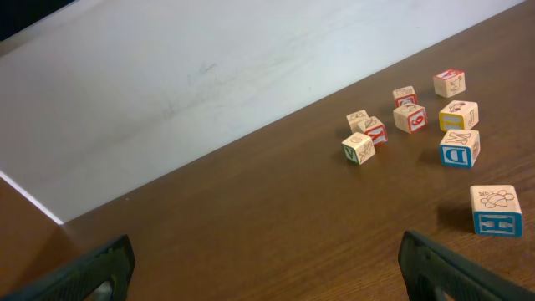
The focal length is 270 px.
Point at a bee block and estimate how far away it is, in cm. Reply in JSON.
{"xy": [496, 211], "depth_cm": 21.5}
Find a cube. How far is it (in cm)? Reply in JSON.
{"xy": [461, 143], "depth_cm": 29.2}
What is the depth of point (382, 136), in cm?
39.4
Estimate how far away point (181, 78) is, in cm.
56.9
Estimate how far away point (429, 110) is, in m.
0.414
